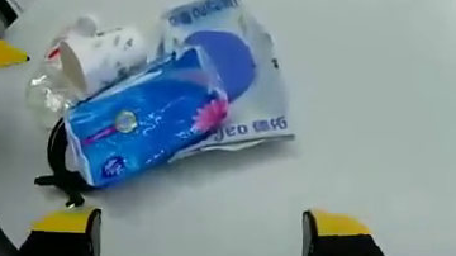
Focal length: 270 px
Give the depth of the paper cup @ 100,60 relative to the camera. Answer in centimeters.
24.8
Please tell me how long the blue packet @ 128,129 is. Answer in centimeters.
13.7
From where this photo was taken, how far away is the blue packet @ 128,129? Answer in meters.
0.213
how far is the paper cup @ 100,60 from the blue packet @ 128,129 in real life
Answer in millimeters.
81
